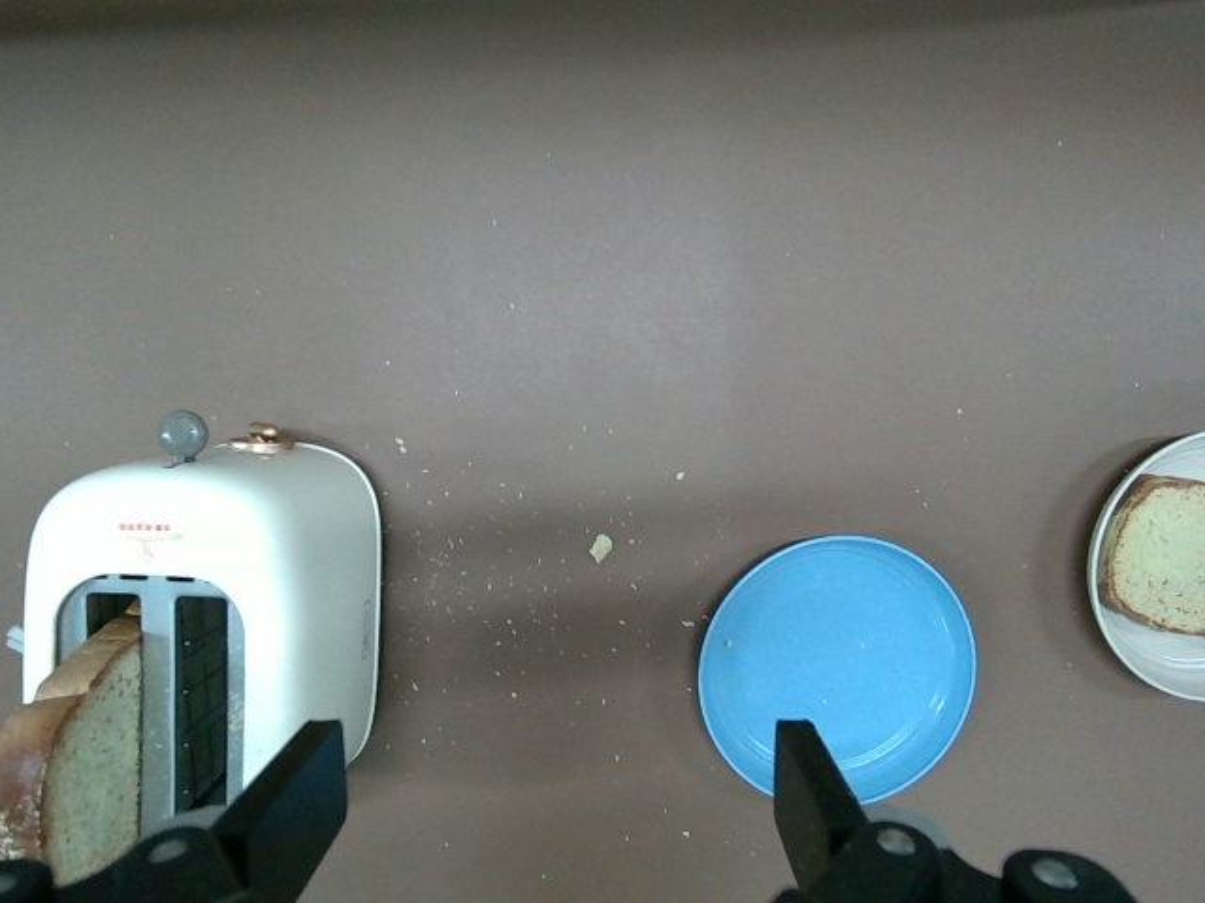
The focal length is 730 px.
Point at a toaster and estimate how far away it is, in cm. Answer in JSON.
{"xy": [240, 546], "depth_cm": 34.7}
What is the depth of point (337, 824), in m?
0.144
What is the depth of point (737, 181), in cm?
49.9
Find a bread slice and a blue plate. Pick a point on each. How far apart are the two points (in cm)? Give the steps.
Bread slice: pixel (1153, 582), depth ~ 51.3 cm
Blue plate: pixel (842, 634), depth ~ 52.5 cm
Offset across the image ~ 22.2 cm
Depth offset = 52.5 - 51.3 = 1.2 cm
Total distance = sqrt(offset across the image**2 + depth offset**2) = sqrt(22.2**2 + 1.2**2) = 22.2 cm
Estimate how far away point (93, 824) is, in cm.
32.6
